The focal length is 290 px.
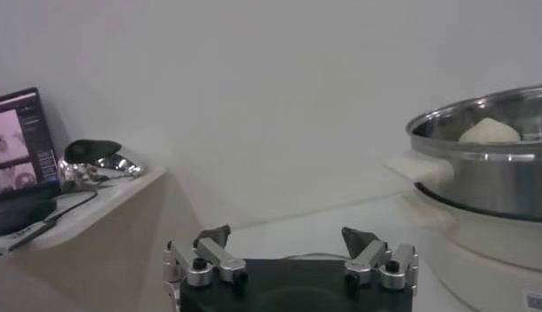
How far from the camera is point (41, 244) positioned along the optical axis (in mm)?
406

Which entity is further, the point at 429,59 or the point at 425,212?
the point at 429,59

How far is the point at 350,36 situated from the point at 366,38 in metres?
0.04

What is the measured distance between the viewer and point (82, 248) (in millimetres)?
813

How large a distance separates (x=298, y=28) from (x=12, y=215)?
0.63 m

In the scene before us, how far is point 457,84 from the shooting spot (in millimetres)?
636

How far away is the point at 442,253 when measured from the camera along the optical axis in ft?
1.21

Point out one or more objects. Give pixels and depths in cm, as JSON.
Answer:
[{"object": "steamer", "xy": [498, 179], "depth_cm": 26.2}, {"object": "baozi", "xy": [489, 132], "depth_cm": 39.4}, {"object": "side table", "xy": [72, 213], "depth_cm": 47.9}]

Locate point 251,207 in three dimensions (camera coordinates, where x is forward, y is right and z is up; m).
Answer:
(0.747, -0.051, -0.131)

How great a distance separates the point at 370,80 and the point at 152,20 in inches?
20.05

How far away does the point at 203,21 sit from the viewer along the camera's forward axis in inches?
25.73

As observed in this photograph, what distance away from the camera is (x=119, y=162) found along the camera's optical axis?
67.7 cm

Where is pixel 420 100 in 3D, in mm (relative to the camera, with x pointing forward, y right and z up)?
(651, 338, 124)

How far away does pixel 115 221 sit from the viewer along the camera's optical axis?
786 mm

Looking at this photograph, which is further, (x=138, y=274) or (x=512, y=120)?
(x=138, y=274)

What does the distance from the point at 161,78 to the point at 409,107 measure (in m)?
0.58

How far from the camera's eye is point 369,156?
68.9 cm

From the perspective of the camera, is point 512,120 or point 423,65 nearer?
point 512,120
